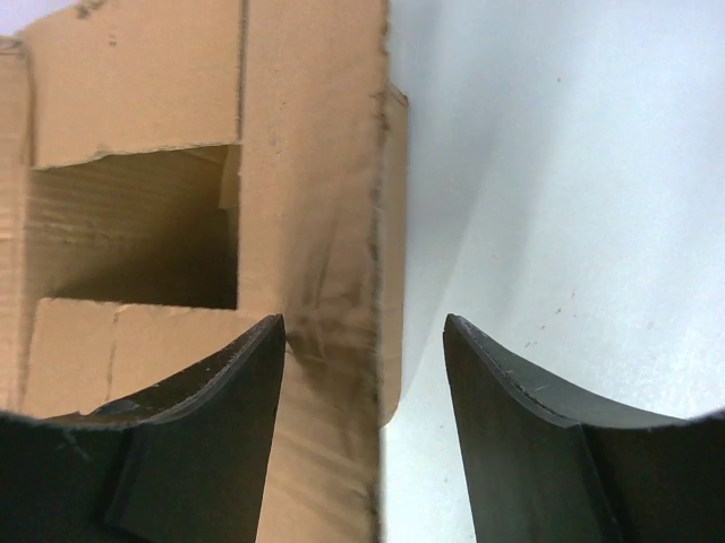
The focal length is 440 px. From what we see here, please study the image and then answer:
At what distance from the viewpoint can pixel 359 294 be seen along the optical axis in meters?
0.14

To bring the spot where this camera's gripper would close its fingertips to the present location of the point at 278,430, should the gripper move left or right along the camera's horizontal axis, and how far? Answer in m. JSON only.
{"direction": "left", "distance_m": 0.032}

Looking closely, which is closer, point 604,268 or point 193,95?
point 193,95

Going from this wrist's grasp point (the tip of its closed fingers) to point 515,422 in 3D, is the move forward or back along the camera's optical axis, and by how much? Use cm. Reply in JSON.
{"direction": "back", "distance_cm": 7.1}

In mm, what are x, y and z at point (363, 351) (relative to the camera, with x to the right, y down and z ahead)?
(-1, 27, 143)

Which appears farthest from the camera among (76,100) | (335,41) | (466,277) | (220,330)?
(466,277)

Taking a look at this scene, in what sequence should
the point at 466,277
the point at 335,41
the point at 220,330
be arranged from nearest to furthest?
the point at 335,41 → the point at 220,330 → the point at 466,277

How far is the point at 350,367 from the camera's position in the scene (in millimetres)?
146

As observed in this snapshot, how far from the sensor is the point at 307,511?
0.16m

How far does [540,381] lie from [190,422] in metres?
0.07

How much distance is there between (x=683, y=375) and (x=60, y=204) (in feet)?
1.34

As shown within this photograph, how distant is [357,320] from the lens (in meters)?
0.14

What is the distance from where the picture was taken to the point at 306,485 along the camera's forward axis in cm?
15.9

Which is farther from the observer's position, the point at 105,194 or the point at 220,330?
the point at 105,194

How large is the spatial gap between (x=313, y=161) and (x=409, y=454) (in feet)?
0.88

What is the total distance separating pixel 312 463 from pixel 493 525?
0.08 m

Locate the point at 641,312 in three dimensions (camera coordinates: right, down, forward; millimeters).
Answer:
(170, 29, 273)

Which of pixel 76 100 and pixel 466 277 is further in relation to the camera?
pixel 466 277

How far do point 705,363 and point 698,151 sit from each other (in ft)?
0.41

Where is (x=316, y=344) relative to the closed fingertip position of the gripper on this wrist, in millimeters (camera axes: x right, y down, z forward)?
(-16, 10, 5)

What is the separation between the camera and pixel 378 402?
0.14m

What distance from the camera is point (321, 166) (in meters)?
0.16

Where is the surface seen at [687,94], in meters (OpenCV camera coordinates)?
(0.192, -0.103, 0.267)

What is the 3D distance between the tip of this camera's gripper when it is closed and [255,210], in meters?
0.06

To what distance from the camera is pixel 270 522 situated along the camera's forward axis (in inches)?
6.68

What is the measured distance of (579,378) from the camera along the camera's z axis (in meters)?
0.29

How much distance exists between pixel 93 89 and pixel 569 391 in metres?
0.28
